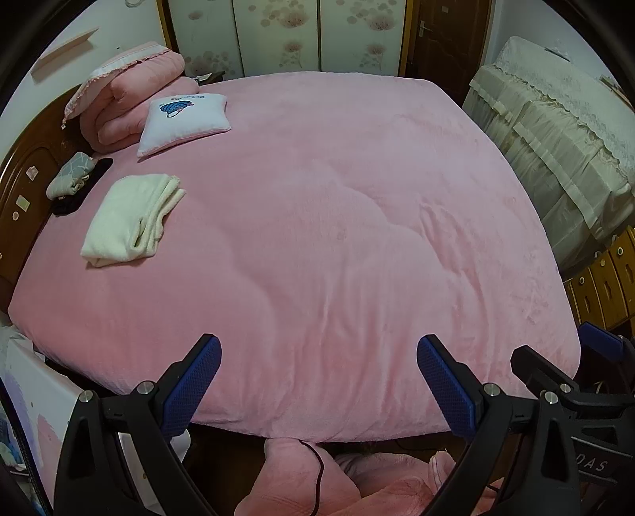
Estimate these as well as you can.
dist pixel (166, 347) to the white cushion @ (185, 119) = 78 cm
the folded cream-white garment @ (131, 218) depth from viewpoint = 51 cm
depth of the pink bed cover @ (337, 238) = 51 cm
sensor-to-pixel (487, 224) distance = 54 cm
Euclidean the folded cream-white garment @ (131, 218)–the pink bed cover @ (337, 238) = 55 cm
